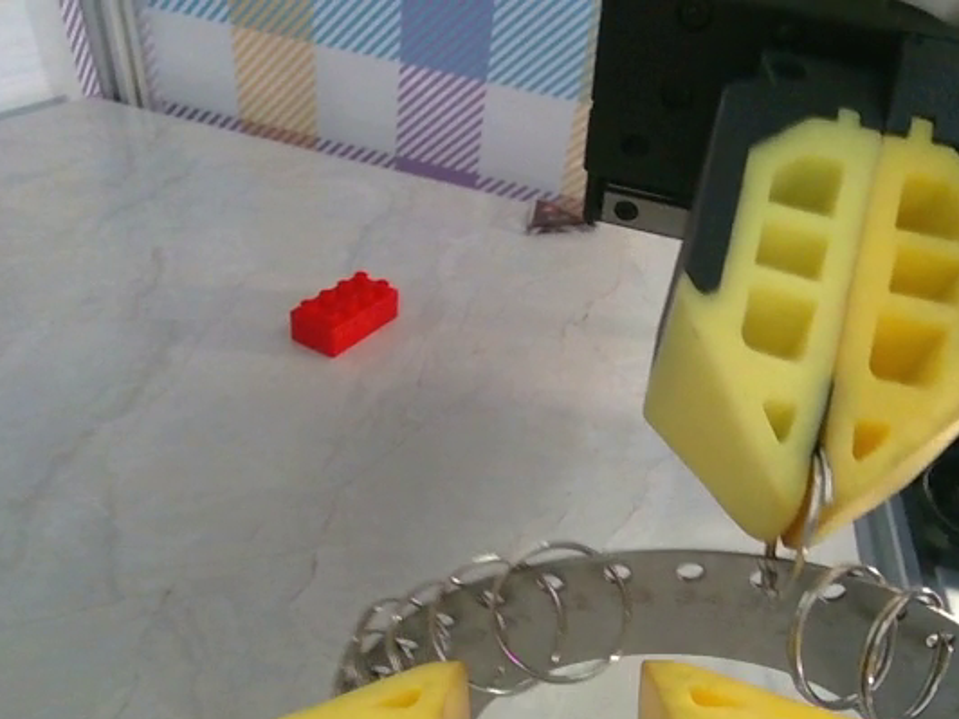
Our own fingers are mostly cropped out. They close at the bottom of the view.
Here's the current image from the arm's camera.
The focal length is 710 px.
Under 100 millimeters from my fingertips to the bright red plastic brick? (yes/no)
no
